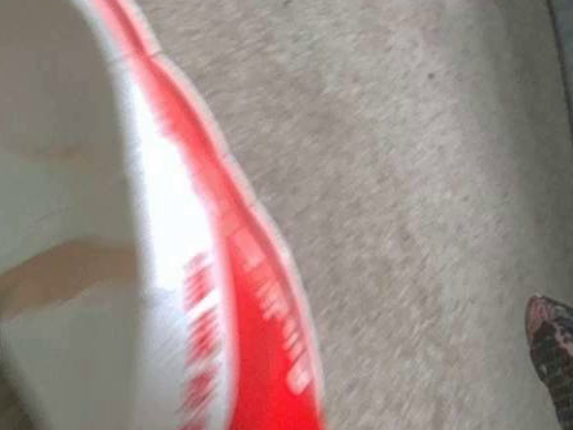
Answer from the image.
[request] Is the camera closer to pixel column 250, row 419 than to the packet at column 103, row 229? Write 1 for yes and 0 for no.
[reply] 0
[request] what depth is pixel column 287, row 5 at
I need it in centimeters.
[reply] Roughly 32 cm.
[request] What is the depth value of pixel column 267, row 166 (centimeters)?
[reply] It's roughly 27 cm from the lens.
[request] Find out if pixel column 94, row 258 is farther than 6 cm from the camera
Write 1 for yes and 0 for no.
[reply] 1
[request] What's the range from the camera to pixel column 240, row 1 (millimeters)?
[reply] The camera is 291 mm from pixel column 240, row 1.
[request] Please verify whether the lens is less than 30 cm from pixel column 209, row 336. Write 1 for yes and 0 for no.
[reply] 1
